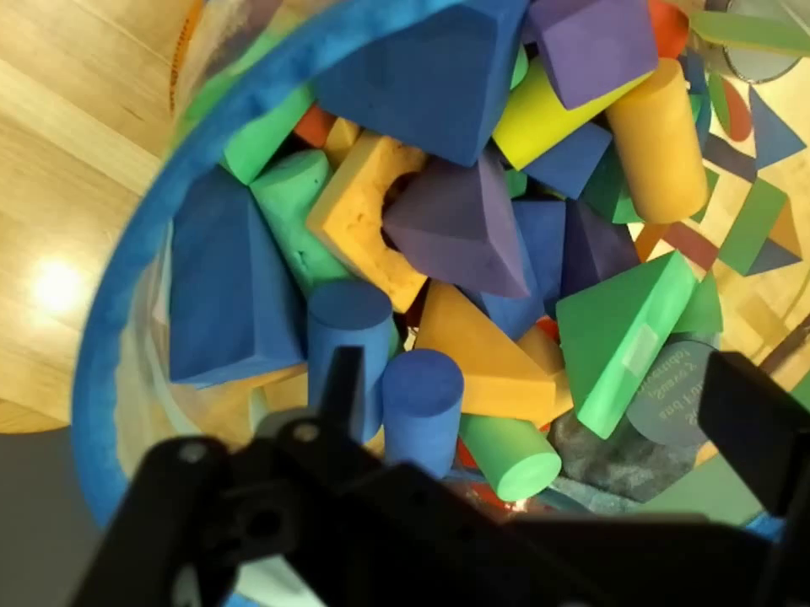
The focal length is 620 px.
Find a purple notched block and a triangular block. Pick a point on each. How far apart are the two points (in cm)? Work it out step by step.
Purple notched block: pixel (600, 247), depth: about 37.0 cm
Triangular block: pixel (510, 390), depth: about 32.7 cm
Offset in the image plane: about 10.0 cm
Depth offset = 37.0 - 32.7 = 4.3 cm
Distance = sqrt(offset in the image plane^2 + depth offset^2) = sqrt(10.0^2 + 4.3^2) = 10.9 cm
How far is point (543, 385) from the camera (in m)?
0.319
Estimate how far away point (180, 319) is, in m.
0.252
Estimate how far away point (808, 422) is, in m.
0.125
